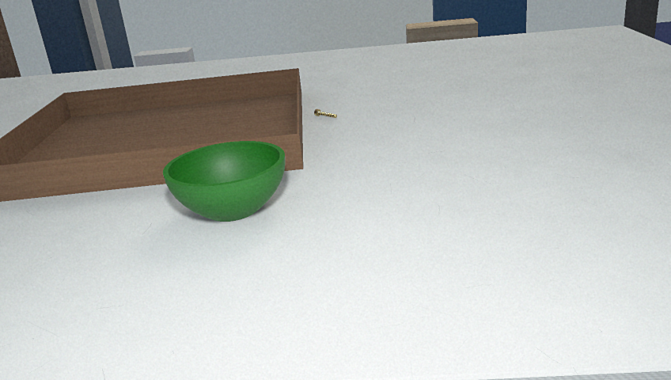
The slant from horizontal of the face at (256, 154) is 75°.
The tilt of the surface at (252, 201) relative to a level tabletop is 58°.
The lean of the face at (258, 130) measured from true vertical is 90°.
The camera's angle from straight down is 66°.
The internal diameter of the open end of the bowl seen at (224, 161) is 8.1 cm.
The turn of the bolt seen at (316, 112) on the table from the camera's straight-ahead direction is 43°.
